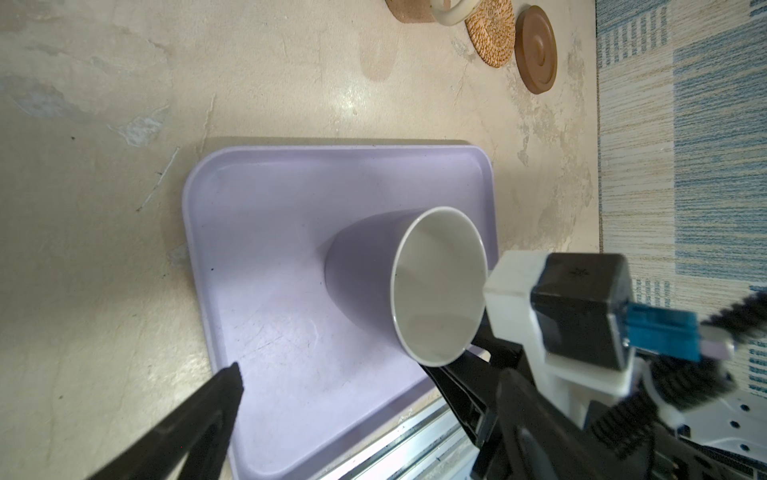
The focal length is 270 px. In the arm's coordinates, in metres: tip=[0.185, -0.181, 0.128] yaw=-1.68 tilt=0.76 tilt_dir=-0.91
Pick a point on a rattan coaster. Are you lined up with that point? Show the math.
Rattan coaster: at (491, 22)
Spot straight below the gripper: (273, 315)
Offset right in the image ≈ 0.255 m
Offset up in the image ≈ 0.300 m
Image right, in the arm's axes = (cos(yaw), sin(yaw)) = (cos(-1.68), sin(-1.68)) = (-0.109, -0.994)
Image up, in the arm's axes = (-sin(yaw), cos(yaw)) = (0.994, -0.109)
Move = offset right * image right + offset up * image up = 0.255 * (-0.109, -0.994) + 0.300 * (0.994, -0.109) = (0.270, -0.286) m
Target = tip + move = (0.185, -0.181) + (0.270, -0.286) = (0.455, -0.467) m
Length of the move = sqrt(0.270^2 + (-0.286)^2) = 0.393 m
Lined up (within 0.02 m)? 0.393 >= 0.02, so no
